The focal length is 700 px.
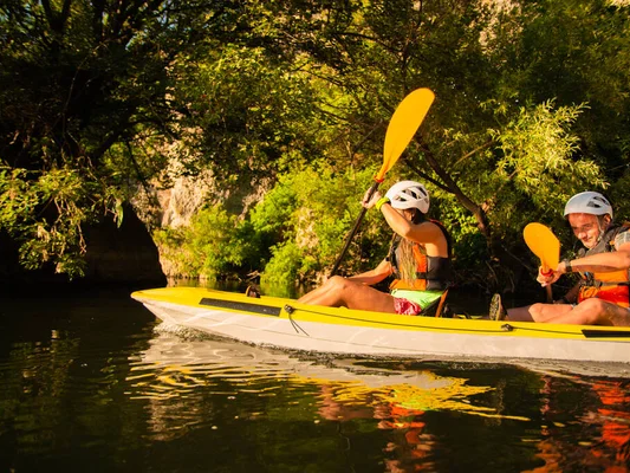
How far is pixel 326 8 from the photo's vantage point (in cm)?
1088

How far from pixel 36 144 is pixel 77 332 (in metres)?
3.66

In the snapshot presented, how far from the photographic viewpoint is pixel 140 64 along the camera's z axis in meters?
10.0

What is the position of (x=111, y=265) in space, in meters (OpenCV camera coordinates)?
(-4.49, 0.64, 15.43)

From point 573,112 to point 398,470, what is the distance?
9009mm

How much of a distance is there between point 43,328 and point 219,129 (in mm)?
4485

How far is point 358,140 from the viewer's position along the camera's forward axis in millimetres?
12649

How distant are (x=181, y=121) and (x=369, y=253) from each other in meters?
8.08

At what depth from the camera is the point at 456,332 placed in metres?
5.31

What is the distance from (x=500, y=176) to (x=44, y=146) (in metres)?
7.11

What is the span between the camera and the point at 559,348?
526cm

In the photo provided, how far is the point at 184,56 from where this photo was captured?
10.2m

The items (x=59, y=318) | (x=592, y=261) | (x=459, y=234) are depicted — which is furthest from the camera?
(x=459, y=234)

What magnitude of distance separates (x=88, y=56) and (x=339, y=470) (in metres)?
8.07

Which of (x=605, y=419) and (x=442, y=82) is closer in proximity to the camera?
(x=605, y=419)

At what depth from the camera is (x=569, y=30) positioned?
39.6 ft

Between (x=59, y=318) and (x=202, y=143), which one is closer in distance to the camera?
(x=59, y=318)

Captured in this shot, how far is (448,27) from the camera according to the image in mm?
11433

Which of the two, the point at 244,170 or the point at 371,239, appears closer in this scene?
the point at 244,170

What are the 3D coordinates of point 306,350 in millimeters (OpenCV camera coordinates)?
(-67, 930, 5681)

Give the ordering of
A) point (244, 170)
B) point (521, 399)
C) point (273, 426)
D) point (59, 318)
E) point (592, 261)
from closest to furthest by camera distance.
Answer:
point (273, 426), point (521, 399), point (592, 261), point (59, 318), point (244, 170)

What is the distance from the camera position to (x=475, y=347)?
17.4 feet

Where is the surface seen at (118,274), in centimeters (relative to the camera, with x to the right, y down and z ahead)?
(-440, 86, 1565)
